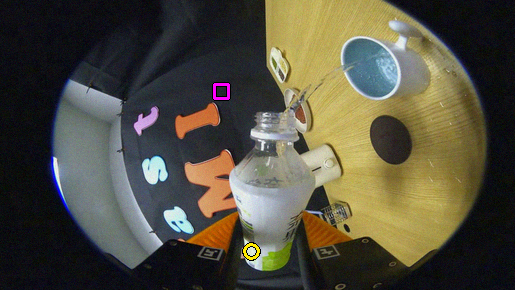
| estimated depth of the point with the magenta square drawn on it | 33 inches. |
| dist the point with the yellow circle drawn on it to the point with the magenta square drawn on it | 35 inches. |
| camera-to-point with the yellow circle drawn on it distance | 4 inches. |
